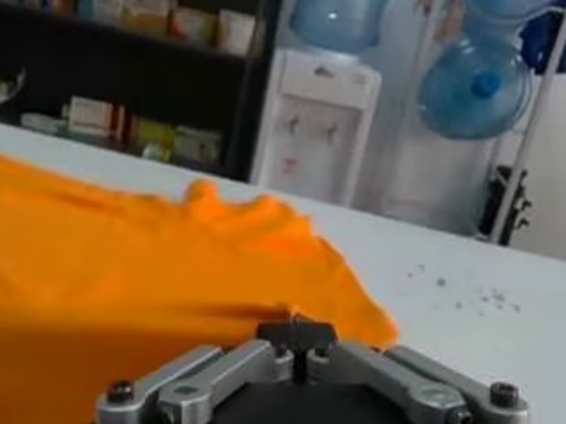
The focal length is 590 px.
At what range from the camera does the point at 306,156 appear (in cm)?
163.8

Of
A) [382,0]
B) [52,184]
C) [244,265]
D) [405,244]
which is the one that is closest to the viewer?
[244,265]

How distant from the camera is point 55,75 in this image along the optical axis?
1.97 meters

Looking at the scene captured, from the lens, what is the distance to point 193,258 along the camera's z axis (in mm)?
476

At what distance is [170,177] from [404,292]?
300 millimetres

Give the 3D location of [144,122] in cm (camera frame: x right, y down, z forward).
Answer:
(-46.1, -29.6, 191.8)

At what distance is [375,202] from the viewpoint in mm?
1965

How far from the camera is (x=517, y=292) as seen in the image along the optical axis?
580 mm

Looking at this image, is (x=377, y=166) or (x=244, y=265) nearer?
(x=244, y=265)

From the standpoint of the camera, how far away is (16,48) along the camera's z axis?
195.9 cm

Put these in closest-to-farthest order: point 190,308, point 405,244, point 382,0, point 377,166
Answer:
point 190,308 → point 405,244 → point 382,0 → point 377,166

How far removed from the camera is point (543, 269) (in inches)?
25.75

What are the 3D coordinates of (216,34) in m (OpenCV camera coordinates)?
(-0.204, -0.542, 1.765)

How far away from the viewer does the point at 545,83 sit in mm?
1507

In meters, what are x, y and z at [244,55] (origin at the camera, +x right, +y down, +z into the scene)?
(-0.110, -0.446, 1.653)

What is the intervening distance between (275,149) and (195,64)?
19.22 inches

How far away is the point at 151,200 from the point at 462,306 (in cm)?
29.9

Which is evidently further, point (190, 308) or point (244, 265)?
point (244, 265)

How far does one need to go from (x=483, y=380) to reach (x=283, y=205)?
23.9 centimetres

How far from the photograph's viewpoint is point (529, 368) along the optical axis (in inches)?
17.74

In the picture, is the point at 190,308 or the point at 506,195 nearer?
the point at 190,308

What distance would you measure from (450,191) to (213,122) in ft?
2.69

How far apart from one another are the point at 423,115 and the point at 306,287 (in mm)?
1245
